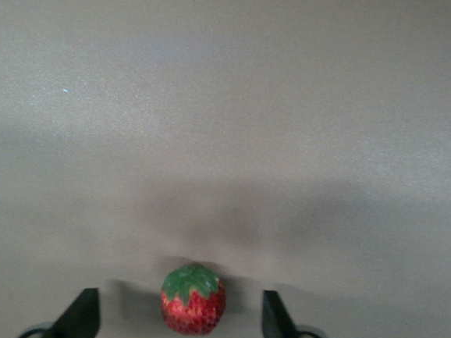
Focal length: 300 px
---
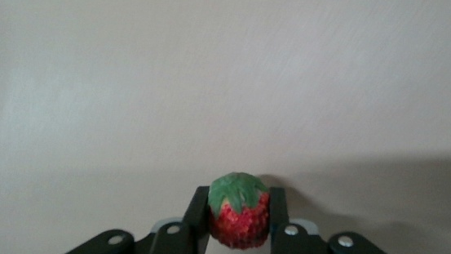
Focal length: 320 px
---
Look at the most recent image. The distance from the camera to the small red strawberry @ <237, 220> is 13.3 centimeters.
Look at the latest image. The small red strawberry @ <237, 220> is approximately 2.6 centimeters in width.
